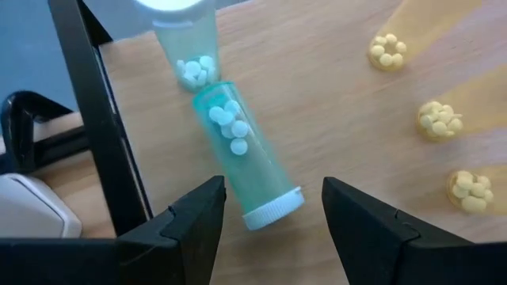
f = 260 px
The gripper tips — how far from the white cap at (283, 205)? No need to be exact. The gap is 1 cm.
